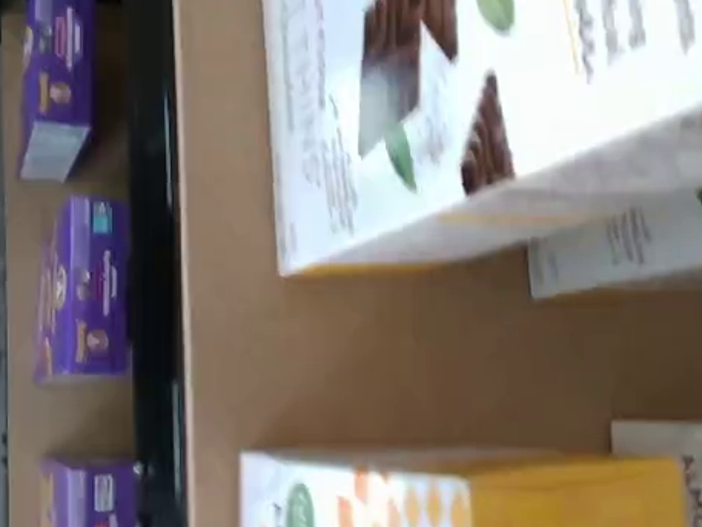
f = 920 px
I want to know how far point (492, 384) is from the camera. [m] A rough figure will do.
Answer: about 0.32 meters
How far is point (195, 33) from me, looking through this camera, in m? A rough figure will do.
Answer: about 0.29 meters
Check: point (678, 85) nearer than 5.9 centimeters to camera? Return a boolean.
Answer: false
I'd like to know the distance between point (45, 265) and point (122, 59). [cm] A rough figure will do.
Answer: about 25 centimeters
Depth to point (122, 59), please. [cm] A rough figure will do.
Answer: about 96 centimeters
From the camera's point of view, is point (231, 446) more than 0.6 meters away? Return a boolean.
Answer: false
